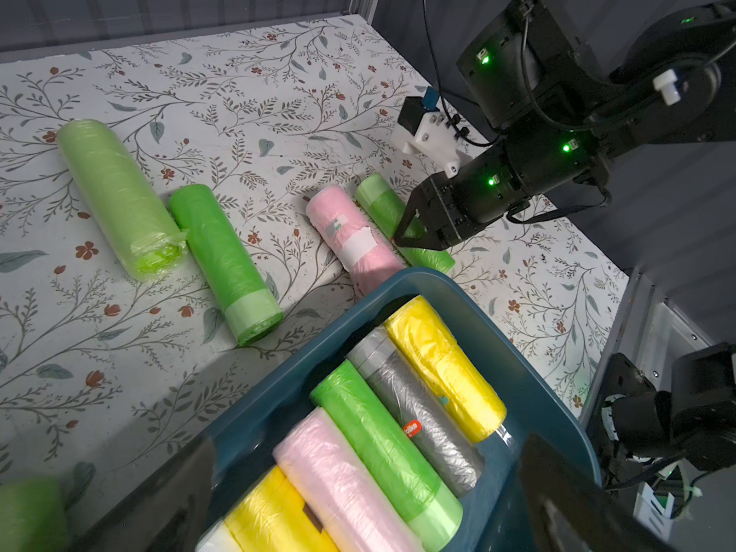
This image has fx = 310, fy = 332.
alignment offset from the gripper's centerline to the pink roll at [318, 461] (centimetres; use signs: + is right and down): -3, 12
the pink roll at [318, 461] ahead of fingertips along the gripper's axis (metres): 0.08
